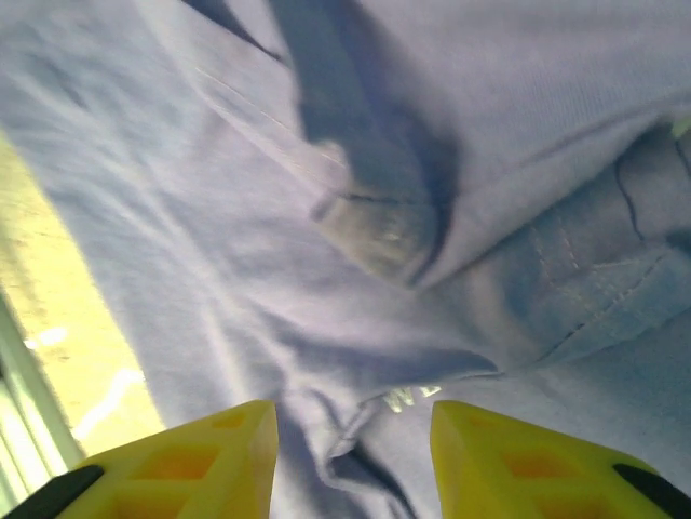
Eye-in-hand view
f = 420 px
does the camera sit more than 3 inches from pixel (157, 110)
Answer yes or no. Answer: Yes
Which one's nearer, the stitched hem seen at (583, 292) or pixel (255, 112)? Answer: The stitched hem seen at (583, 292)
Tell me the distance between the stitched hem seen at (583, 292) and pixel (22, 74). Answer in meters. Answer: Approximately 0.258 meters
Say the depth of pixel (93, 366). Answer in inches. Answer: Approximately 7.9 inches
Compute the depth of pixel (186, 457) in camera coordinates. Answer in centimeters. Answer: Approximately 7.1 centimeters
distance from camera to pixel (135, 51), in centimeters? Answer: Approximately 16.6 centimeters
